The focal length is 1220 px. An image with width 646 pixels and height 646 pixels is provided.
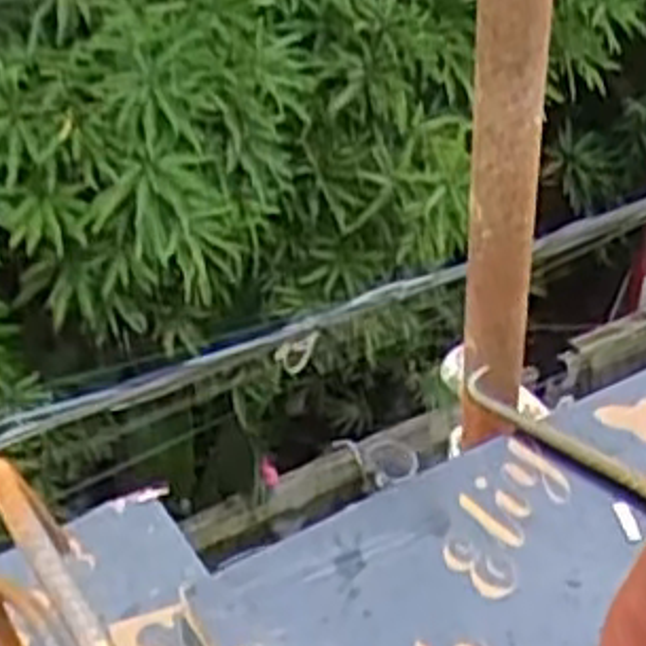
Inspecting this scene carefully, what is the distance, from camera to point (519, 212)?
2.861 ft

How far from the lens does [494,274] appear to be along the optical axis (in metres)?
0.90

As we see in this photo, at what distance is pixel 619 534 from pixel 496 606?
0.08m

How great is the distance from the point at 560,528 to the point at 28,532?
268mm

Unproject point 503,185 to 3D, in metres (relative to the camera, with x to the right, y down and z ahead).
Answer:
(0.126, -0.095, 0.858)

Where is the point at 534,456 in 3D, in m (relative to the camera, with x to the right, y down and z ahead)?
(0.109, 0.068, 0.618)

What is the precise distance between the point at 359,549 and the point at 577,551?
0.11m

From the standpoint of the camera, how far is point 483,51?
0.80 meters

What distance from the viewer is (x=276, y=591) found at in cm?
56.6

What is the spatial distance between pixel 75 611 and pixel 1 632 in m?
0.21

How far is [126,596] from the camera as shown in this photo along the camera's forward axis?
897 millimetres

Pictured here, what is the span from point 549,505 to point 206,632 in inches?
7.14

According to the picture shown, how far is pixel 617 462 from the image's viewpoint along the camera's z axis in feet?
2.03

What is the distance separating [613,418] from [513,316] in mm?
293

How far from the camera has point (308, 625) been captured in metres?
0.56

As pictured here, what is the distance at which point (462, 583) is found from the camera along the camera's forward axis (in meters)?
0.57

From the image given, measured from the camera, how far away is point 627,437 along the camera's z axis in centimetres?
63.2

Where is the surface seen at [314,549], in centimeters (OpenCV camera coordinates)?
(-0.4, 10.9, 58.3)
